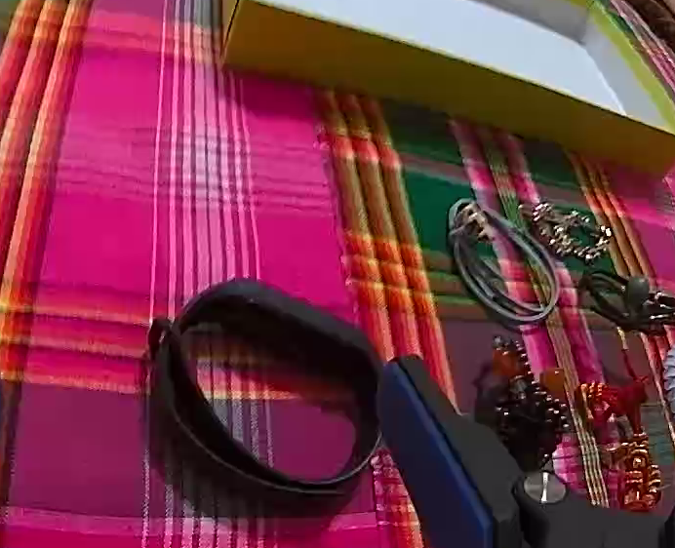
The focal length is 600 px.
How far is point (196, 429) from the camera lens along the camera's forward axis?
14.1 cm

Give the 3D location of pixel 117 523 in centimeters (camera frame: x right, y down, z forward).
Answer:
(-4.8, 6.0, 12.5)

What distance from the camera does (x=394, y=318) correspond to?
0.631 feet

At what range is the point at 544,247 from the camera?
0.805 ft

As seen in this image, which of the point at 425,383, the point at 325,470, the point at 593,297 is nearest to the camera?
the point at 425,383

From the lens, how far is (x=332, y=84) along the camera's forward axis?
24.4 centimetres

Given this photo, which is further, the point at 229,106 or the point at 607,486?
the point at 229,106

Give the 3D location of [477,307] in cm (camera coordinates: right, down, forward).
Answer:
(5.0, 1.2, 21.0)

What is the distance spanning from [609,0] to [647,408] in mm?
440

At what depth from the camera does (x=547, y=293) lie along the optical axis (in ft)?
0.75

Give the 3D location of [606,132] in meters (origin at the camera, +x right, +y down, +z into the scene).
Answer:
(0.145, -0.068, 0.287)

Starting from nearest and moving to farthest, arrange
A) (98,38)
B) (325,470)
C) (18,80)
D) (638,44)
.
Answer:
(325,470), (18,80), (98,38), (638,44)

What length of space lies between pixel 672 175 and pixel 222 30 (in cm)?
29.2

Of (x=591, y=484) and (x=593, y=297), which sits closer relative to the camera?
(x=591, y=484)

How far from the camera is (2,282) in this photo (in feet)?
0.47

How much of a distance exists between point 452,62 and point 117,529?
210mm

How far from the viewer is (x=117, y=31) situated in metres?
0.22

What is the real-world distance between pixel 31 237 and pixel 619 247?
25.4 centimetres

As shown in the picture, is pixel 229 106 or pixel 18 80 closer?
pixel 18 80

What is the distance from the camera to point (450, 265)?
0.710ft

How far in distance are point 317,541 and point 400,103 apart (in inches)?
7.32

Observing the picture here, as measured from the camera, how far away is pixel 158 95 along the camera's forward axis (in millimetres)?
205

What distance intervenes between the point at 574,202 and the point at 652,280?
5.6cm
